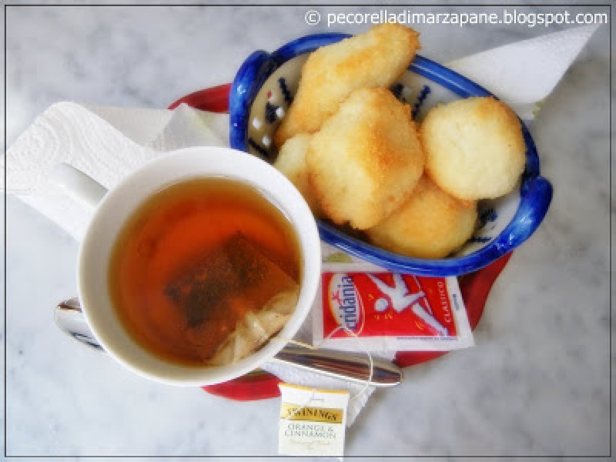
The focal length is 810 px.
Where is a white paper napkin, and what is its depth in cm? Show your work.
Position in the image: (187, 125)
Edge pixels: (10, 185), (557, 82)
Size in pixels = sqrt((557 - 10)^2 + (185 - 82)^2) = 557 px
True size: about 24.6 cm
Depth = focal length * true size / size in pixels = 810 * 24.6 / 557 = 35.8 cm
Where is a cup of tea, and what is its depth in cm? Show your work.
Position in the image: (195, 265)
Edge pixels: (77, 270), (319, 261)
Size in pixels = sqrt((319 - 77)^2 + (270 - 261)^2) = 242 px
True size: about 9.1 cm
Depth = focal length * true size / size in pixels = 810 * 9.1 / 242 = 30.5 cm
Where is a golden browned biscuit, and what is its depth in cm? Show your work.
Position in the image: (347, 74)
Edge pixels: (274, 134), (412, 30)
Size in pixels = sqrt((412 - 274)^2 + (134 - 30)^2) = 173 px
True size: about 7.2 cm
Depth = focal length * true size / size in pixels = 810 * 7.2 / 173 = 33.7 cm
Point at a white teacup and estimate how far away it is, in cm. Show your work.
Position in the image: (125, 207)
Edge pixels: (79, 289), (308, 207)
Size in pixels = sqrt((308 - 79)^2 + (289 - 207)^2) = 243 px
True size: about 8.7 cm
Depth = focal length * true size / size in pixels = 810 * 8.7 / 243 = 29.0 cm
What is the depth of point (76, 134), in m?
0.361
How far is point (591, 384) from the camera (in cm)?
36.2
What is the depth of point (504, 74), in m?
0.358
